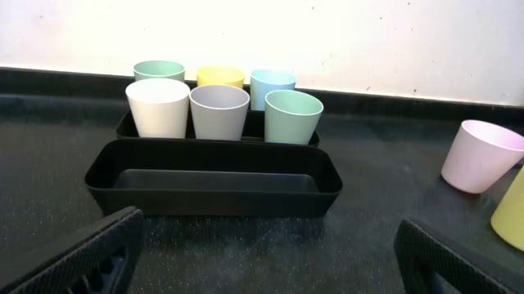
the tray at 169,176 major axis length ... 26.2 centimetres
